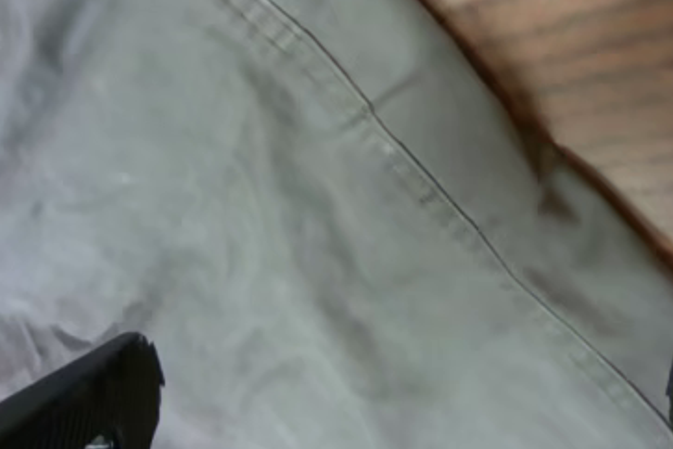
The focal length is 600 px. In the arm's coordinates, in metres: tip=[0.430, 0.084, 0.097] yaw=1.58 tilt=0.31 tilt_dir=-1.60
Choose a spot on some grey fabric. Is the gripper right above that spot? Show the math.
Grey fabric: at (173, 141)
Where the gripper would land: (519, 131)
Error right in the picture ≈ -0.133 m
Error up in the picture ≈ -0.023 m
Picture right, in the arm's axes = (cos(yaw), sin(yaw)) = (cos(1.58), sin(1.58)) = (-0.009, 1.000)
Picture up, in the arm's axes = (-sin(yaw), cos(yaw)) = (-1.000, -0.009)
Move = error right × picture right + error up × picture up = -0.133 × (-0.009, 1.000) + (-0.023) × (-1.000, -0.009) = (0.024, -0.133) m
Target = tip + move = (0.430, 0.084) + (0.024, -0.133) = (0.454, -0.049) m
Distance to move = √(0.024² + (-0.133)²) = 0.135 m
Lined up (within 0.02 m)? 0.135 ≥ 0.02, so no
